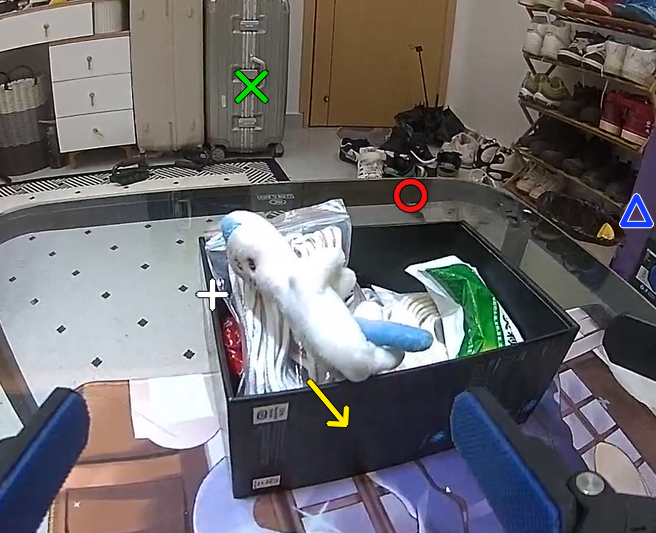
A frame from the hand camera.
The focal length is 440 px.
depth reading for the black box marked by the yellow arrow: 16.5 cm
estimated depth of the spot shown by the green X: 163.4 cm
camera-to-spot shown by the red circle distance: 56.5 cm
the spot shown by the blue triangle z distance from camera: 116.2 cm
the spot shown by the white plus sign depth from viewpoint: 19.0 cm
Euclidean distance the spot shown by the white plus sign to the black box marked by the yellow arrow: 8.2 cm
